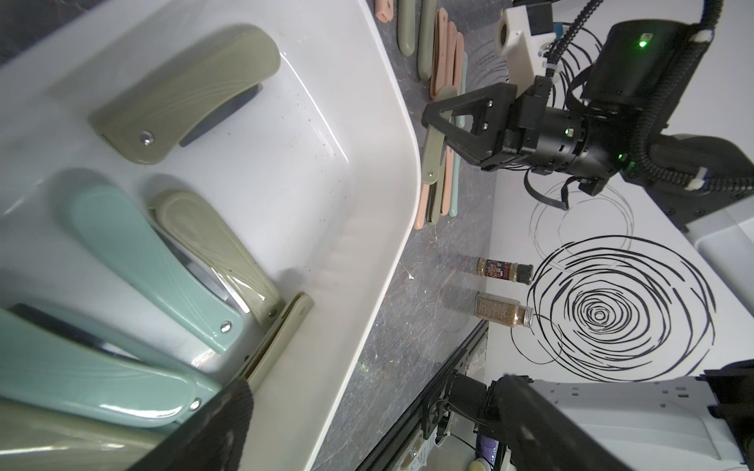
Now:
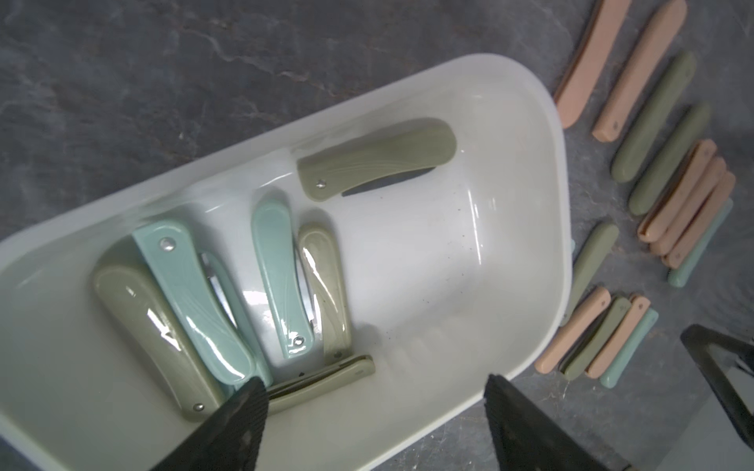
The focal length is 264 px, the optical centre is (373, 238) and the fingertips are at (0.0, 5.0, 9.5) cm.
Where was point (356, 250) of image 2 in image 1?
[230, 202]
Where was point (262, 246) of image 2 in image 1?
[112, 251]
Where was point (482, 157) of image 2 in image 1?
[307, 55]
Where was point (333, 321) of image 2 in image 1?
[251, 285]
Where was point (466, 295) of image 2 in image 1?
[350, 197]
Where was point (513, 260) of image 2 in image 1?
[372, 144]
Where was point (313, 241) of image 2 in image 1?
[179, 211]
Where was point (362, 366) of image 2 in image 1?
[301, 303]
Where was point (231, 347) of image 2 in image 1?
[151, 383]
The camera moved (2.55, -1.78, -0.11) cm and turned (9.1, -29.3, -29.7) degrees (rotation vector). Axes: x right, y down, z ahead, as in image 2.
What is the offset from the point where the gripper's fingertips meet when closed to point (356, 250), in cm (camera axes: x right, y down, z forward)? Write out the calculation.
In image 1: (230, 202)
Lens distortion: small
Without the rotation = (230, 202) rotated by (-9.1, 29.3, 29.7) degrees = (394, 219)
Disparity in x = 394 - 356 = 38 px
Pixels from centre = 394 - 373 = 21 px
Depth = (focal length * move right - pixels from centre * move ahead) / disparity = (264 * 2.55 - 21 * (-0.11)) / 38 = (673.2 - (-2.31)) / 38 = 675.51 / 38 = 17.8 cm
Right of the camera = (x - centre x) * depth / focal length = (356 - 373) * 17.8 / 264 = -1.1 cm
Down from the camera = (y - centre y) * depth / focal length = (250 - 238) * 17.8 / 264 = 0.8 cm
From the fingertips = (right, down, depth) - fingertips = (-1.1, 0.8, 17.8) - (0.0, 5.0, 9.5) = (-1.1, -4.2, 8.3) cm
Would the fingertips close on that exact spot? no
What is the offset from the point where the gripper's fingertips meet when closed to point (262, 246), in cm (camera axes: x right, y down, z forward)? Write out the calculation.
In image 1: (112, 251)
Lens distortion: small
Without the rotation = (112, 251) rotated by (-9.1, 29.3, 29.7) degrees = (308, 216)
Disparity in x = 308 - 262 = 46 px
Pixels from centre = 308 - 373 = -65 px
Depth = (focal length * move right - pixels from centre * move ahead) / disparity = (264 * 2.55 - (-65) * (-0.11)) / 46 = (673.2 - 7.15) / 46 = 666.05 / 46 = 14.5 cm
Right of the camera = (x - centre x) * depth / focal length = (262 - 373) * 14.5 / 264 = -6.1 cm
Down from the camera = (y - centre y) * depth / focal length = (246 - 238) * 14.5 / 264 = 0.4 cm
From the fingertips = (right, down, depth) - fingertips = (-6.1, 0.4, 14.5) - (0.0, 5.0, 9.5) = (-6.1, -4.6, 5.0) cm
Would the fingertips close on that exact spot? no
